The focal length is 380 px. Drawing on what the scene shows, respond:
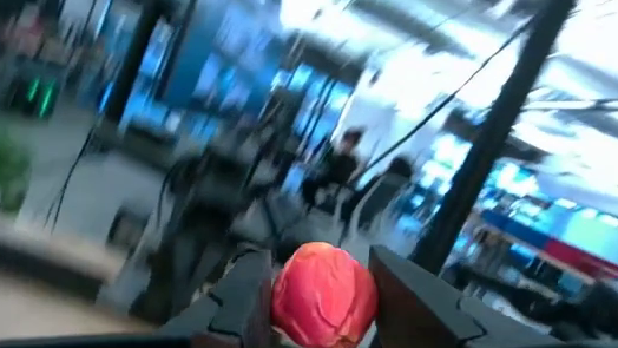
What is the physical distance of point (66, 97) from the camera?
168.36 inches

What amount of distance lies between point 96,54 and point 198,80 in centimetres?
408.1

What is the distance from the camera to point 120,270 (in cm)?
63.6

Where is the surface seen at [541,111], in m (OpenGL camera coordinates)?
(2.412, 0.644, -4.114)

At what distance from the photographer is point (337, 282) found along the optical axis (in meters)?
0.093

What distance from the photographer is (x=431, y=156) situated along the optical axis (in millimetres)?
4153

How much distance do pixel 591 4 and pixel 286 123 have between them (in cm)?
275.3

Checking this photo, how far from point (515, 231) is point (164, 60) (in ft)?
14.290

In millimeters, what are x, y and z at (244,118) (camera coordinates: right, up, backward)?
(-250, 213, -1474)

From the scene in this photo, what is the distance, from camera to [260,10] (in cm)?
121.2

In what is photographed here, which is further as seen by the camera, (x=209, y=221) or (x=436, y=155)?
(x=436, y=155)

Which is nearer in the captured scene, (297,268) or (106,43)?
(297,268)

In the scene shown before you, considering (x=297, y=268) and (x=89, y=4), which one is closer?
(x=297, y=268)

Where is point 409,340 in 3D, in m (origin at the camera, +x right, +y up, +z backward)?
(0.021, -0.034, -0.078)

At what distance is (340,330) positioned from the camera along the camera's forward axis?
87 mm

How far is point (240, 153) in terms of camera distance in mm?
453

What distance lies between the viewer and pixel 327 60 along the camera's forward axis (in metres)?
4.016

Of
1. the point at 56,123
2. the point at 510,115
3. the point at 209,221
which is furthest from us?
the point at 56,123

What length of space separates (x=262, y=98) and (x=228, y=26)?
494mm

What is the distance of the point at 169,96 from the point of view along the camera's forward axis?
945 mm

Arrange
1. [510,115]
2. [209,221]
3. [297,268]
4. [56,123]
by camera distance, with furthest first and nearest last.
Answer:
[56,123], [510,115], [209,221], [297,268]

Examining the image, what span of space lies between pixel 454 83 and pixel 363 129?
41.30 inches

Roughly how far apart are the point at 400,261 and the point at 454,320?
2.9cm
